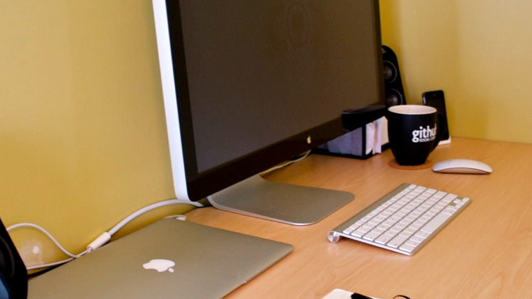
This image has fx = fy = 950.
Q: What's nearer the camera in this picture, the monitor stand or the silver laptop at <153, 280>?
A) the silver laptop
B) the monitor stand
A: A) the silver laptop
Q: depth of the wireless keyboard
A) 8.7 feet
B) 4.1 feet
A: B) 4.1 feet
Q: Give me the range from the camera to the computer monitor.
A) 6.7 feet
B) 2.4 feet
C) 4.0 feet
A: C) 4.0 feet
